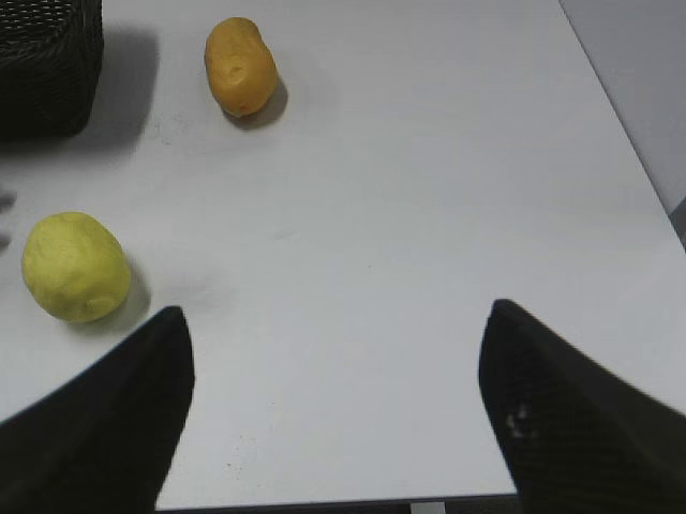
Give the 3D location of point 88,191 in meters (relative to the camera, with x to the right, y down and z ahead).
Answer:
(-0.208, -0.038, 0.428)

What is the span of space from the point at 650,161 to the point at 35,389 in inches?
19.35

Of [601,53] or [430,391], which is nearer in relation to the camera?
[430,391]

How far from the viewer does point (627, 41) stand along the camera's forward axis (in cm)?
47.8

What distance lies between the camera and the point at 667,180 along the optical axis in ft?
1.402

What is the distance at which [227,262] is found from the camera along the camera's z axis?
389 millimetres

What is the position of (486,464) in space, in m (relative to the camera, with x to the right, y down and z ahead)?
(0.083, 0.133, 0.311)

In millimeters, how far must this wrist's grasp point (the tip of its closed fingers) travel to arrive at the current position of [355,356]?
233

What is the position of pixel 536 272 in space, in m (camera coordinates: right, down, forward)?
(0.139, 0.025, 0.385)

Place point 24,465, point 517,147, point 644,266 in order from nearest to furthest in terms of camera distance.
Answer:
point 24,465
point 644,266
point 517,147

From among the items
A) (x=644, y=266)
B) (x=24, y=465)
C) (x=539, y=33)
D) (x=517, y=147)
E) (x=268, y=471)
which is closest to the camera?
(x=24, y=465)

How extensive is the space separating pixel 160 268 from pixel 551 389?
343 mm

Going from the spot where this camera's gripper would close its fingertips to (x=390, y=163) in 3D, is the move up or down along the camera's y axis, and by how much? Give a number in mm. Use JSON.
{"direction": "up", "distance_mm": 88}

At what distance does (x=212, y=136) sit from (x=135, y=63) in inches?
5.31

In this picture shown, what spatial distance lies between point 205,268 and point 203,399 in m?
0.097

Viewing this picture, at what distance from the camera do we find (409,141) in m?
0.460

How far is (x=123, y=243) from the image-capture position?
1.310 feet

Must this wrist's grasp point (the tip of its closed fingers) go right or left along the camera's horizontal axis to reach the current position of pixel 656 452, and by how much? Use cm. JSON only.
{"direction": "right", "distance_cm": 4.0}

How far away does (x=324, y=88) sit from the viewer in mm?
501

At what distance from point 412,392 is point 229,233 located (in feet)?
0.588

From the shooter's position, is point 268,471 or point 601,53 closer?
point 268,471

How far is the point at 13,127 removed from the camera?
1.451ft

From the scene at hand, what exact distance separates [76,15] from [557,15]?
46.5cm

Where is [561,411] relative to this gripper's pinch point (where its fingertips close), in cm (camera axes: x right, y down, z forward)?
(3.6, 0.3, -3.6)

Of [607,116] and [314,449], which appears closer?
[314,449]

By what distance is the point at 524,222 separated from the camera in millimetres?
410

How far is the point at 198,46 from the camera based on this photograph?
0.537 m
